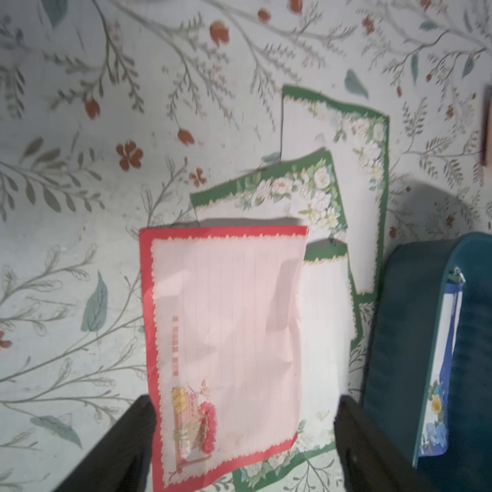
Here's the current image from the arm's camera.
left or right of the jaws: the teal storage box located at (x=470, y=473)
Tell me briefly.
Right!
how far forward along the gripper's pointing direction is the teal storage box relative to the finger tips
Tell me briefly.
The teal storage box is 10.2 centimetres ahead.
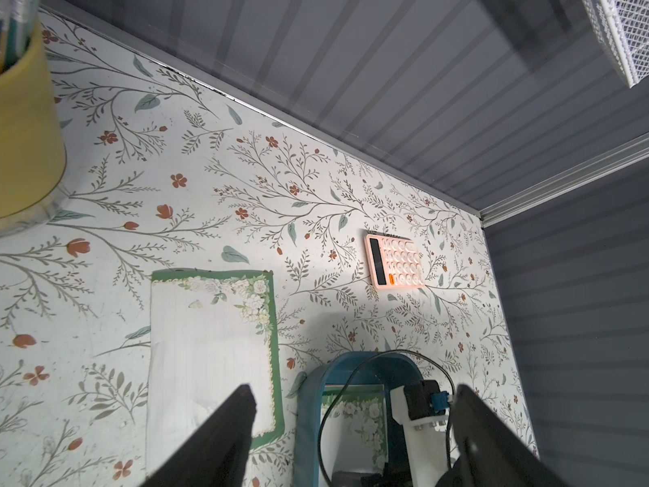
left or right of the jaws: the pink calculator
Tell me briefly.
Right!
how far forward along the gripper's pointing direction is the pink calculator relative to the finger tips
Tell me briefly.
The pink calculator is 34.6 centimetres ahead.
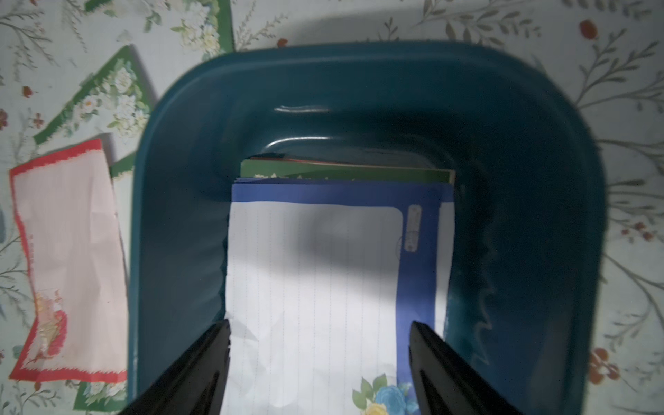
how far forward along the gripper's pointing direction is the glossy teal plastic storage box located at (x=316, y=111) relative to the finger tips
Tell me briefly.
The glossy teal plastic storage box is 6.8 centimetres ahead.
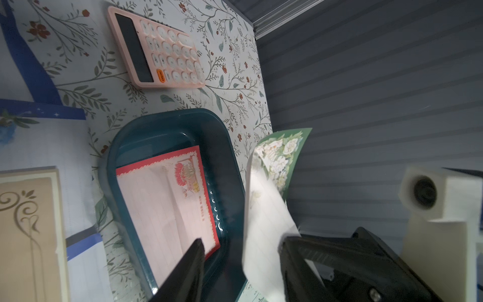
how far forward along the gripper's pointing direction is the pink calculator relative to the finger tips
Tell me briefly.
The pink calculator is 20.6 centimetres ahead.
